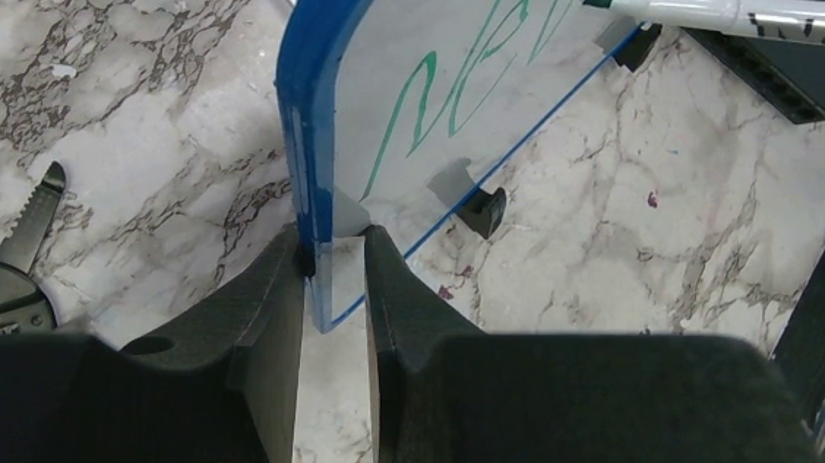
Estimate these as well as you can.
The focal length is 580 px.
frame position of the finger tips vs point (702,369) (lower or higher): higher
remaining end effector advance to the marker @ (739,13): 4 cm
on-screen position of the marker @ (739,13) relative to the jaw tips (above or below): above
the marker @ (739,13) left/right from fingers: right 10 cm
